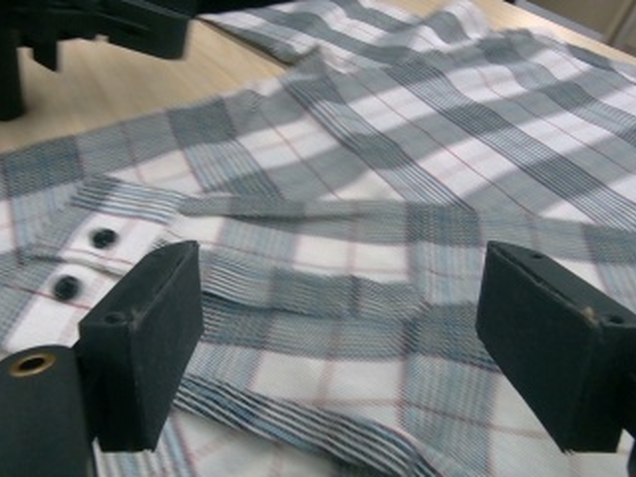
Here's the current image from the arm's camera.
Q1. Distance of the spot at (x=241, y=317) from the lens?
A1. I'd say 7.2 inches.

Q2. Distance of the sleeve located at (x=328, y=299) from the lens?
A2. I'd say 7.6 inches.

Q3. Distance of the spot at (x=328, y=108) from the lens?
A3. I'd say 11.3 inches.

